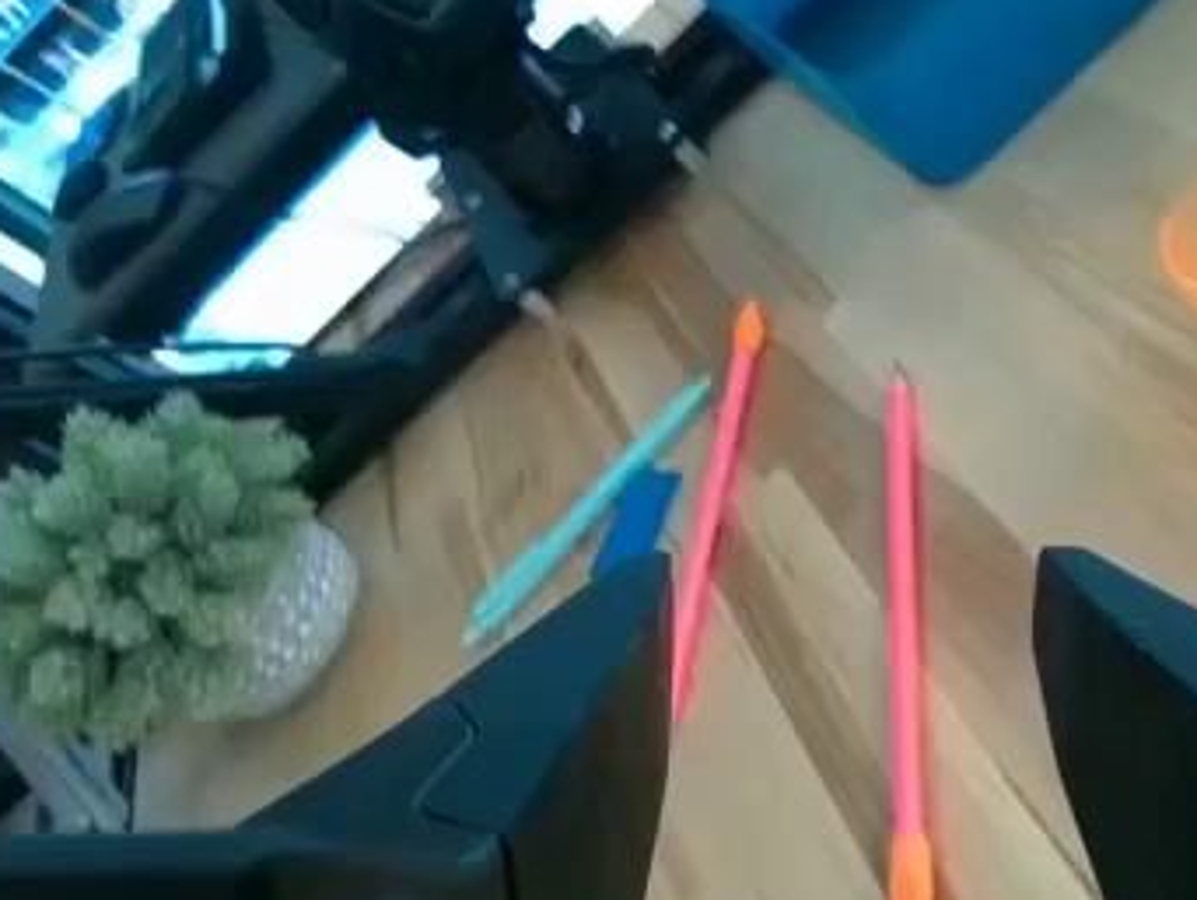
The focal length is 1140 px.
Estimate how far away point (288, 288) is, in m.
0.834
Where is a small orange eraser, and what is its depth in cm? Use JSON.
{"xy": [915, 849], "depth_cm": 29.0}
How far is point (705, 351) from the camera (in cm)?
48.2
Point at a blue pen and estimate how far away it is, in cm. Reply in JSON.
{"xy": [533, 569], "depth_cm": 45.9}
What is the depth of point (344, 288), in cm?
76.7
